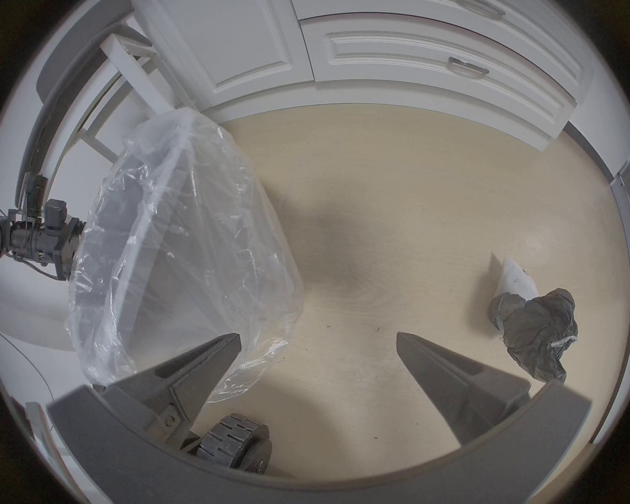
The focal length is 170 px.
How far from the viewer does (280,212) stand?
0.334 m

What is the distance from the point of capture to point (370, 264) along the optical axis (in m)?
0.264

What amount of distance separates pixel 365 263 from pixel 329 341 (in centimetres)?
13.3

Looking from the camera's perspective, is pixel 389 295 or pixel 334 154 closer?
pixel 389 295

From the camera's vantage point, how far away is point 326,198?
1.048ft

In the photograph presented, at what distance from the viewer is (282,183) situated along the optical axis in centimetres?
35.6

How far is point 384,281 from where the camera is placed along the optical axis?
0.823ft

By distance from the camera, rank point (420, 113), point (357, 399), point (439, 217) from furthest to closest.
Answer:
point (420, 113) → point (439, 217) → point (357, 399)

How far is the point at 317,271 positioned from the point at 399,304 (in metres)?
0.140

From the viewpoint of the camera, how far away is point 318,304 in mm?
263

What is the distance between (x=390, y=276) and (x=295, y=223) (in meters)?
0.191

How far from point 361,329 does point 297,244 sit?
0.177 meters

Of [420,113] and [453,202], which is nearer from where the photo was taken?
[453,202]

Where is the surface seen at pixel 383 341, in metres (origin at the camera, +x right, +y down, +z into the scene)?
(0.102, 0.132, 0.224)

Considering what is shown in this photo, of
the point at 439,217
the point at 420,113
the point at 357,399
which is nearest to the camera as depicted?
the point at 357,399

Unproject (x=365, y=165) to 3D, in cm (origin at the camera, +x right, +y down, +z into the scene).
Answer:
(10.6, -18.0, 32.4)

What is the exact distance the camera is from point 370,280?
256mm

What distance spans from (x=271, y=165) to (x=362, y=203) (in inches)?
9.61

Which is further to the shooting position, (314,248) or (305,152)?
(305,152)

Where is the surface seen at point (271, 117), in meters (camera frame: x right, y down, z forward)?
(-0.145, -0.448, 0.466)

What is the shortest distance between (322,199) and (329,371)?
296 millimetres

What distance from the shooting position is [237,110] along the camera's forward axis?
481mm

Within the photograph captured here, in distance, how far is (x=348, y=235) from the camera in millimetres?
287
